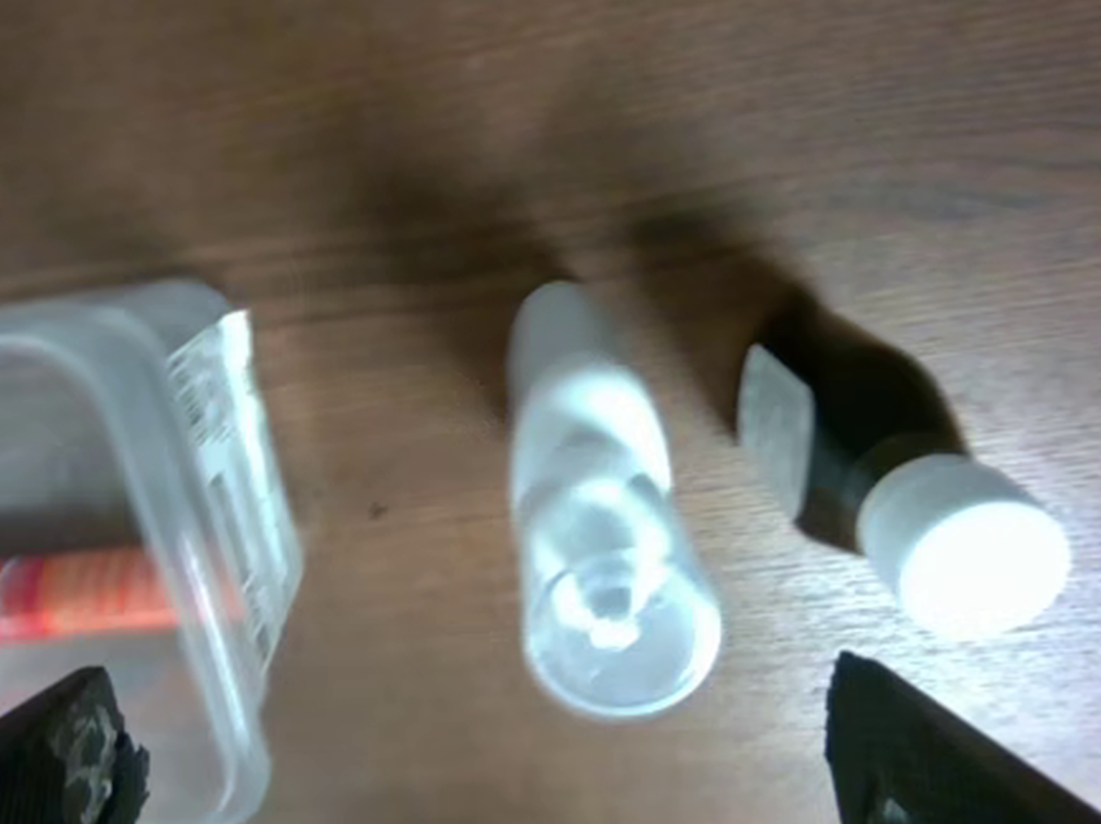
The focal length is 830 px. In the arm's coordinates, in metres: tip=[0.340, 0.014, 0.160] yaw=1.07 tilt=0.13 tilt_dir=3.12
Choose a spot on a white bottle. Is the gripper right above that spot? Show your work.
White bottle: at (620, 607)
Going straight down, the gripper lands at: (477, 355)
Gap right in the image ≈ 0.025 m
Gap up in the image ≈ -0.004 m
Image right, in the arm's axes = (cos(yaw), sin(yaw)) = (cos(1.07), sin(1.07)) = (0.480, 0.877)
Image up, in the arm's axes = (-sin(yaw), cos(yaw)) = (-0.877, 0.480)
Move = gap right × image right + gap up × image up = 0.025 × (0.480, 0.877) + (-0.004) × (-0.877, 0.480) = (0.016, 0.020) m
Target = tip + move = (0.340, 0.014) + (0.016, 0.020) = (0.356, 0.034) m
Length of the move = √(0.016² + 0.020²) = 0.026 m
Lined up (within 0.02 m)? 0.026 ≥ 0.02, so no
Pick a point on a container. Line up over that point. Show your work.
Container: at (46, 427)
Going straight down, the gripper lands at: (477, 355)
Gap right in the image ≈ -0.144 m
Gap up in the image ≈ -0.027 m
Image right, in the arm's axes = (cos(yaw), sin(yaw)) = (cos(1.07), sin(1.07)) = (0.480, 0.877)
Image up, in the arm's axes = (-sin(yaw), cos(yaw)) = (-0.877, 0.480)
Move = gap right × image right + gap up × image up = -0.144 × (0.480, 0.877) + (-0.027) × (-0.877, 0.480) = (-0.045, -0.139) m
Target = tip + move = (0.340, 0.014) + (-0.045, -0.139) = (0.295, -0.125) m
Length of the move = √((-0.045)² + (-0.139)²) = 0.146 m
Already lined up (within 0.02 m)? 0.146 ≥ 0.02, so no
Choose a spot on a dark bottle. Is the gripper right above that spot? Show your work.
Dark bottle: at (846, 427)
Going straight down, the gripper lands at: (477, 355)
Gap right in the image ≈ 0.083 m
Gap up in the image ≈ 0.004 m
Image right, in the arm's axes = (cos(yaw), sin(yaw)) = (cos(1.07), sin(1.07)) = (0.480, 0.877)
Image up, in the arm's axes = (-sin(yaw), cos(yaw)) = (-0.877, 0.480)
Move = gap right × image right + gap up × image up = 0.083 × (0.480, 0.877) + 0.004 × (-0.877, 0.480) = (0.036, 0.075) m
Target = tip + move = (0.340, 0.014) + (0.036, 0.075) = (0.376, 0.089) m
Length of the move = √(0.036² + 0.075²) = 0.083 m
Lined up (within 0.02 m)? 0.083 ≥ 0.02, so no
